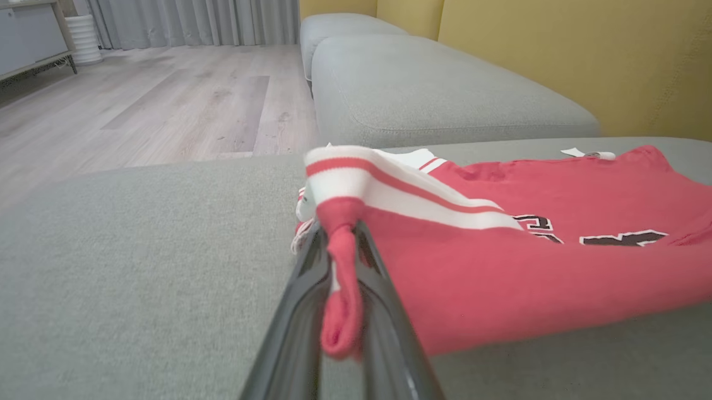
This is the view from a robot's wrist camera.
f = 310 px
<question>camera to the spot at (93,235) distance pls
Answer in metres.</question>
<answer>0.247 m</answer>
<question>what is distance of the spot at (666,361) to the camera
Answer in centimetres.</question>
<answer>17.4 cm</answer>
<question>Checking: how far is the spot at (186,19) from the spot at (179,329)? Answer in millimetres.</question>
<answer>3720 mm</answer>
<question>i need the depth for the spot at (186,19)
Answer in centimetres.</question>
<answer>295.6 cm</answer>
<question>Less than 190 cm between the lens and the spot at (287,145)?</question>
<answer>yes</answer>
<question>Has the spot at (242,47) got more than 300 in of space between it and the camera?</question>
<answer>no</answer>
